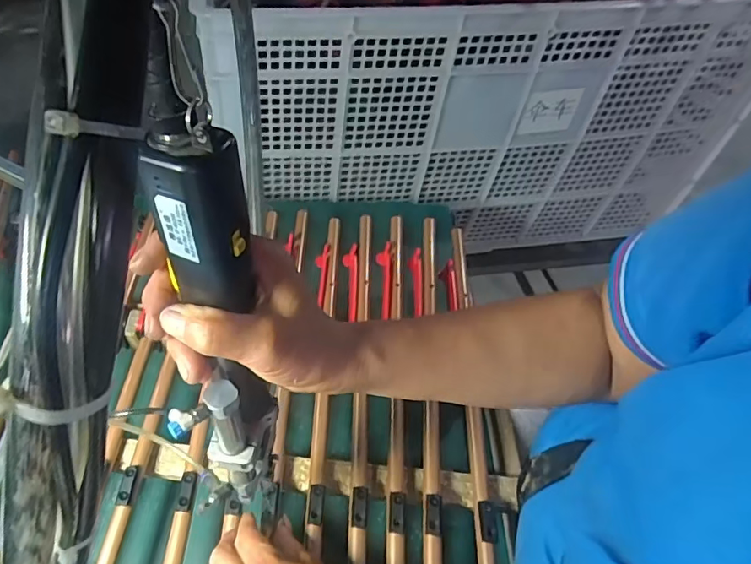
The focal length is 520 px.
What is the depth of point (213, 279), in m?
0.255
